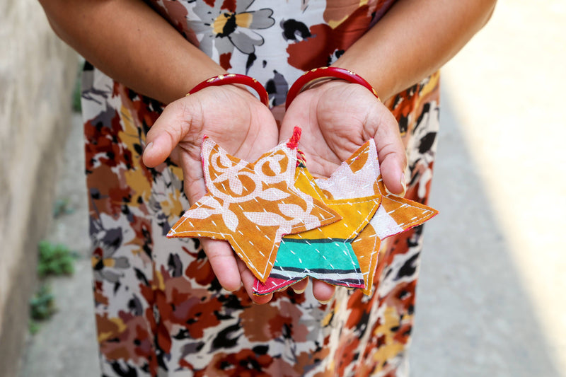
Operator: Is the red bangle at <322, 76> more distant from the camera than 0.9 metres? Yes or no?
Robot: No
